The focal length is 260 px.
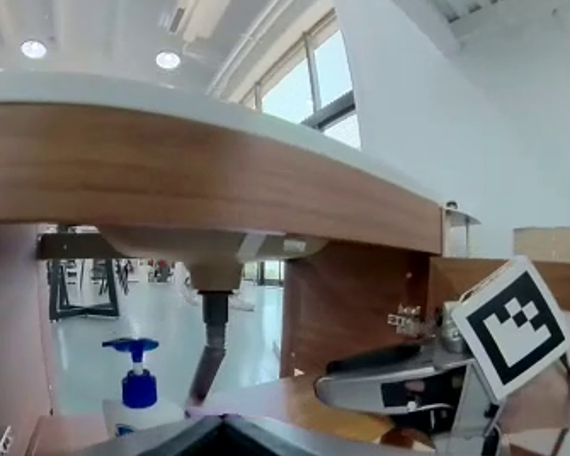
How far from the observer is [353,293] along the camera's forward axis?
1.636 feet

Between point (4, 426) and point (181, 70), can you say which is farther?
point (181, 70)

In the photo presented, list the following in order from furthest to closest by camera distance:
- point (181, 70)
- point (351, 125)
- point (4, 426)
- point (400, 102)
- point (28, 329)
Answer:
point (181, 70) → point (351, 125) → point (400, 102) → point (28, 329) → point (4, 426)

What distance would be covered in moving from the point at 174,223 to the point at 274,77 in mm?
5723

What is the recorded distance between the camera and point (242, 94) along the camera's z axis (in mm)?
5735

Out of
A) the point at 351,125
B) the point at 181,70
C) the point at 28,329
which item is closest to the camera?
the point at 28,329

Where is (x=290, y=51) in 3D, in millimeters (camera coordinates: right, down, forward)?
(235, -3269, 4588)

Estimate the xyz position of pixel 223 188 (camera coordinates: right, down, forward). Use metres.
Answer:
(-0.040, -0.027, 0.170)

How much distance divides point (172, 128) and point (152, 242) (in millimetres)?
150

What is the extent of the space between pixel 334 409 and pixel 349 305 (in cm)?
19.9

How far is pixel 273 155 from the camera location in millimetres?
200

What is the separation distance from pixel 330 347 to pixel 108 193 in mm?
522

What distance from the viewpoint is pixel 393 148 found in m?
2.720

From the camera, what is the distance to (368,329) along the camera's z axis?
45.8 centimetres

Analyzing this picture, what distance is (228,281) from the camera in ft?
1.095

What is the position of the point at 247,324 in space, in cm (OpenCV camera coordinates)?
(-26.1, 71.7, 181.7)

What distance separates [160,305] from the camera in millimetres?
2138

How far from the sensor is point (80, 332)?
1.005 meters

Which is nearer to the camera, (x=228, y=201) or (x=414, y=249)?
(x=228, y=201)

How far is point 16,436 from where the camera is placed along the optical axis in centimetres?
11.2

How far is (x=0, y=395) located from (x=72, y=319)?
1588mm

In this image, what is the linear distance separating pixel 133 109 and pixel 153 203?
0.062m

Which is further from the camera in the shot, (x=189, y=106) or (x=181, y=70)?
(x=181, y=70)
